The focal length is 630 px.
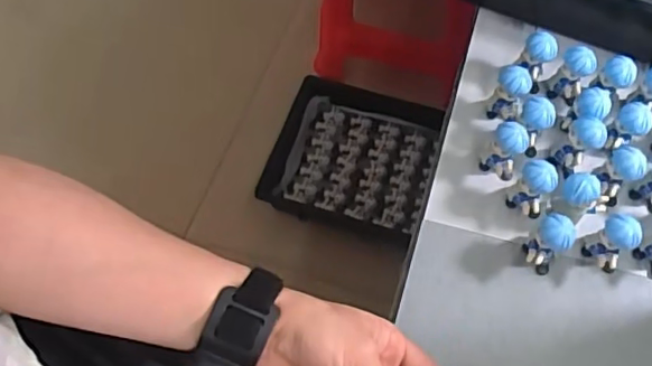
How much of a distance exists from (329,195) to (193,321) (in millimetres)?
977

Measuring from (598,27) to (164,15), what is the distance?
1.574 m

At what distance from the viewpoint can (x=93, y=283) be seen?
1.159 ft

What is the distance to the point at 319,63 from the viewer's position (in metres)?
1.507

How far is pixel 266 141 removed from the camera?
1.888 m

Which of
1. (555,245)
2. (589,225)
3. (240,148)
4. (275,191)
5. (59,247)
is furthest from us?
(240,148)

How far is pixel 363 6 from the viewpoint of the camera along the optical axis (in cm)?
166.3

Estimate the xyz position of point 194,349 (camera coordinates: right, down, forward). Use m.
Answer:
(-0.074, 0.095, 0.373)

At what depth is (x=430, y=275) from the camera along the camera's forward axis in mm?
504

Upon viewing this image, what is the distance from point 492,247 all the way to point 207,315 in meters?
0.251

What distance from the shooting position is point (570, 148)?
498mm

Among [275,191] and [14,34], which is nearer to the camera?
[275,191]

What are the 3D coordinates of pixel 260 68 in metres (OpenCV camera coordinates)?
(-0.191, -0.341, 1.908)

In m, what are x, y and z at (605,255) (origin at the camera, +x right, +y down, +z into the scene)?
(0.215, 0.056, 0.468)

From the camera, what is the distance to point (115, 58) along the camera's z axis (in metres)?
1.981

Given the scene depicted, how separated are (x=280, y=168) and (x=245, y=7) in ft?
2.336

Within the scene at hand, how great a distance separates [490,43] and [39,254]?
0.439 meters

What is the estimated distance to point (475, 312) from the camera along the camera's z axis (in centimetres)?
49.1

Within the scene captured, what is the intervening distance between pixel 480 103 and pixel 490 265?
0.501ft

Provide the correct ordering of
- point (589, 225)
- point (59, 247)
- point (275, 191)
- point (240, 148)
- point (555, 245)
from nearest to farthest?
point (59, 247) < point (555, 245) < point (589, 225) < point (275, 191) < point (240, 148)

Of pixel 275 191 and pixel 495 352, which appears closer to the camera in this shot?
pixel 495 352

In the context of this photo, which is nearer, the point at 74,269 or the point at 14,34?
the point at 74,269

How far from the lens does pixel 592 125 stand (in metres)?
0.481
